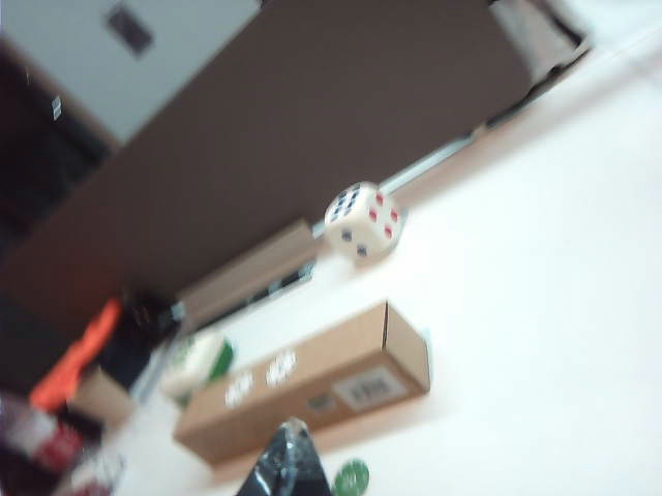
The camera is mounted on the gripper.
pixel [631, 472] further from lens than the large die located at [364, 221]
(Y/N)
N

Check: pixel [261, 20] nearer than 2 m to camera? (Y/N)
Y

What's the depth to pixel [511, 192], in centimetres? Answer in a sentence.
From where the picture was taken, pixel [511, 192] is about 56 cm away.

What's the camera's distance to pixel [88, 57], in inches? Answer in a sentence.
The depth of pixel [88, 57] is 86 in.

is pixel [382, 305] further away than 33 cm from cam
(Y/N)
Y

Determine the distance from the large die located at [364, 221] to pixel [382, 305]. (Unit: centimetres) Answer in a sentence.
Measured in 3D, the distance from the large die located at [364, 221] to pixel [382, 305] is 20 cm.

